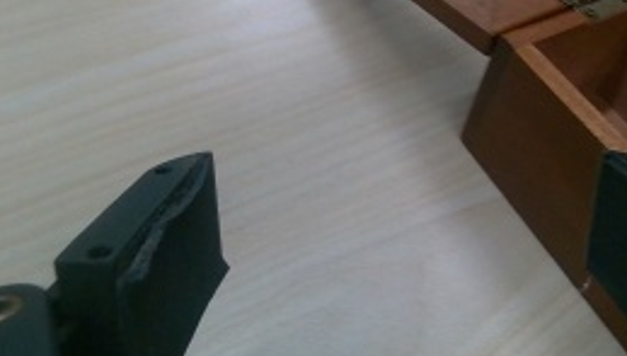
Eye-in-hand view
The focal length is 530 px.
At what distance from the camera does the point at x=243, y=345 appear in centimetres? 15.4 centimetres
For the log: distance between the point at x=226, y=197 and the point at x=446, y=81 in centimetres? 9.8 centimetres
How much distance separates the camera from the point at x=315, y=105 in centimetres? 19.9 centimetres
